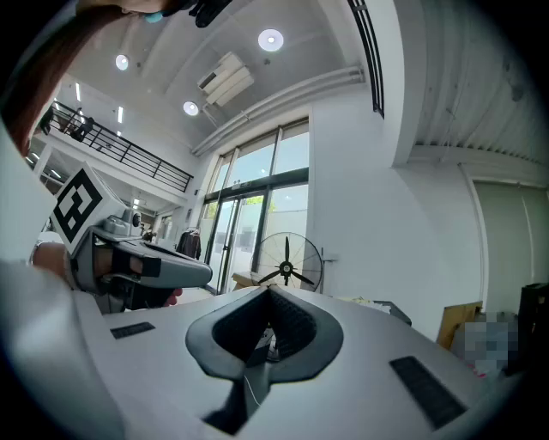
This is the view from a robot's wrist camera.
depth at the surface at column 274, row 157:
265 centimetres.
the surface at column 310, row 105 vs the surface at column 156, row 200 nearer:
The surface at column 310, row 105.
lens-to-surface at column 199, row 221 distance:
365 centimetres.
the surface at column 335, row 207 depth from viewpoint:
149 centimetres.
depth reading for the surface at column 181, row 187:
400 centimetres.
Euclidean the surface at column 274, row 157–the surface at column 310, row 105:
149 centimetres.
